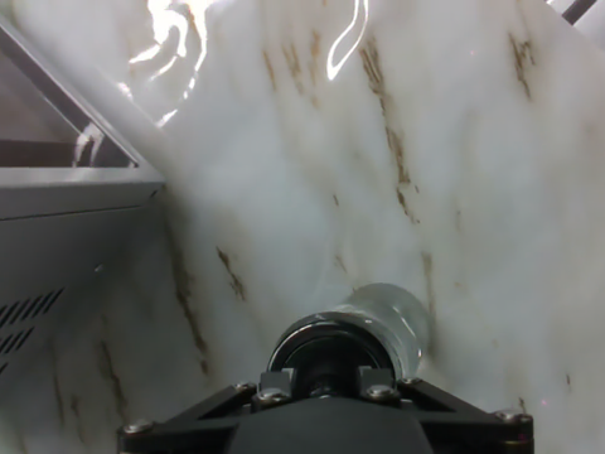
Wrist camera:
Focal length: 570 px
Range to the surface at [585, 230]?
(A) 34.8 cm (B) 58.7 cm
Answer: A
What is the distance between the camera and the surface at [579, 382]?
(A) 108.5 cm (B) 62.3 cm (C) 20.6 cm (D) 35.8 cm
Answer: D
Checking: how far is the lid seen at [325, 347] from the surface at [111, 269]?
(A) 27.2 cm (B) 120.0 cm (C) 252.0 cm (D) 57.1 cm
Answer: A
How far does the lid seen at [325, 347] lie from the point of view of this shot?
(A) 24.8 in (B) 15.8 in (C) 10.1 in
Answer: C
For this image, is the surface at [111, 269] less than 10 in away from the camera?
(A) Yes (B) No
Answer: B
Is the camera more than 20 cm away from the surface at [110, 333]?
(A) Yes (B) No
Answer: A
